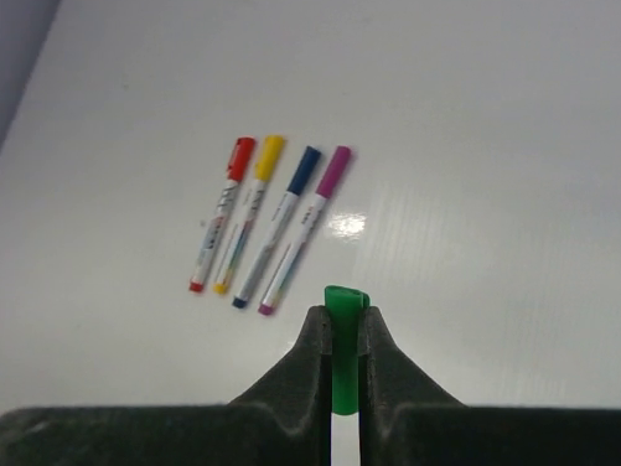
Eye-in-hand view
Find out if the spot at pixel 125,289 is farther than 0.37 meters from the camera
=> Yes
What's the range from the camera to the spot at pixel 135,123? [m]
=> 0.553 meters
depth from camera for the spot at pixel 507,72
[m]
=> 0.331 meters
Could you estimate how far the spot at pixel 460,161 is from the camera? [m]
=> 0.328 meters
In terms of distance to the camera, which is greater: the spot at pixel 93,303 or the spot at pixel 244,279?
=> The spot at pixel 93,303
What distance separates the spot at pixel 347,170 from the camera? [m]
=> 0.377 meters
